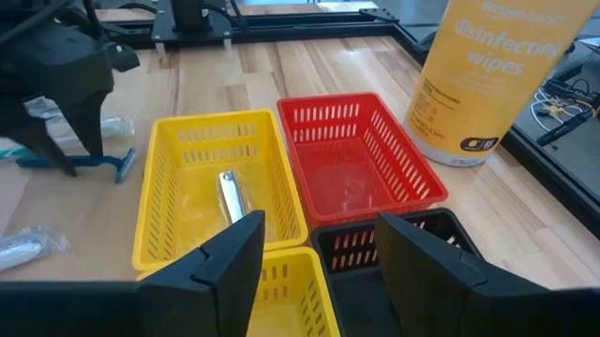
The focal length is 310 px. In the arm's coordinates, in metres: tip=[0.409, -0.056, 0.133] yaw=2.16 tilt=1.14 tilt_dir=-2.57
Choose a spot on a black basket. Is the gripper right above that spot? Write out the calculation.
Black basket: at (344, 241)
Spot straight below the gripper: below the image
Error right in the image ≈ 0.027 m
Error up in the image ≈ 0.057 m
Image right, in the arm's axes = (cos(yaw), sin(yaw)) = (cos(2.16), sin(2.16)) = (-0.556, 0.831)
Image up, in the arm's axes = (-sin(yaw), cos(yaw)) = (-0.831, -0.556)
Move = error right × image right + error up × image up = 0.027 × (-0.556, 0.831) + 0.057 × (-0.831, -0.556) = (-0.062, -0.009) m
Target = tip + move = (0.409, -0.056) + (-0.062, -0.009) = (0.347, -0.065) m
Length of the move = √((-0.062)² + (-0.009)²) = 0.063 m
Lined up (within 0.02 m)? 0.063 ≥ 0.02, so no
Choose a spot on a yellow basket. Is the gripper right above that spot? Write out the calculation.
Yellow basket: at (202, 145)
Spot straight below the gripper: below the image
Error right in the image ≈ -0.102 m
Error up in the image ≈ 0.171 m
Image right, in the arm's axes = (cos(yaw), sin(yaw)) = (cos(2.16), sin(2.16)) = (-0.556, 0.831)
Image up, in the arm's axes = (-sin(yaw), cos(yaw)) = (-0.831, -0.556)
Move = error right × image right + error up × image up = -0.102 × (-0.556, 0.831) + 0.171 × (-0.831, -0.556) = (-0.085, -0.180) m
Target = tip + move = (0.409, -0.056) + (-0.085, -0.180) = (0.324, -0.236) m
Length of the move = √((-0.085)² + (-0.180)²) = 0.199 m
Lined up (within 0.02 m)? 0.199 ≥ 0.02, so no
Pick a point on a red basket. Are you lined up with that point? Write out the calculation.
Red basket: at (366, 174)
Spot straight below the gripper: below the image
Error right in the image ≈ 0.067 m
Error up in the image ≈ 0.163 m
Image right, in the arm's axes = (cos(yaw), sin(yaw)) = (cos(2.16), sin(2.16)) = (-0.556, 0.831)
Image up, in the arm's axes = (-sin(yaw), cos(yaw)) = (-0.831, -0.556)
Move = error right × image right + error up × image up = 0.067 × (-0.556, 0.831) + 0.163 × (-0.831, -0.556) = (-0.173, -0.035) m
Target = tip + move = (0.409, -0.056) + (-0.173, -0.035) = (0.236, -0.091) m
Length of the move = √((-0.173)² + (-0.035)²) = 0.177 m
Lined up (within 0.02 m)? 0.177 ≥ 0.02, so no
